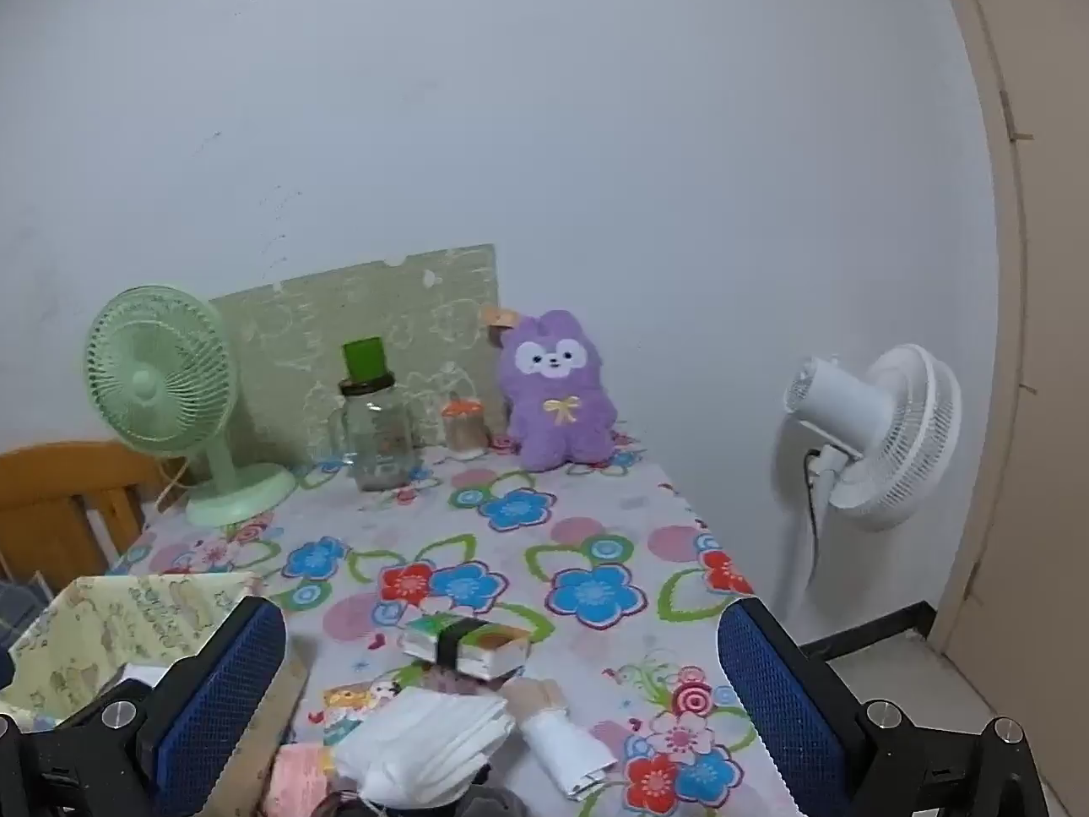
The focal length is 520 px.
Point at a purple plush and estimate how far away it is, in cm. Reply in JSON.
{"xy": [564, 413], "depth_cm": 63.1}
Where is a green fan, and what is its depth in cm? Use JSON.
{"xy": [160, 372], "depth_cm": 49.5}
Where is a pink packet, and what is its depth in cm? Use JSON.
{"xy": [296, 791], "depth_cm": 24.3}
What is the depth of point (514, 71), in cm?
59.5
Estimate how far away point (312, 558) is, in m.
0.517
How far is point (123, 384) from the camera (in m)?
0.489
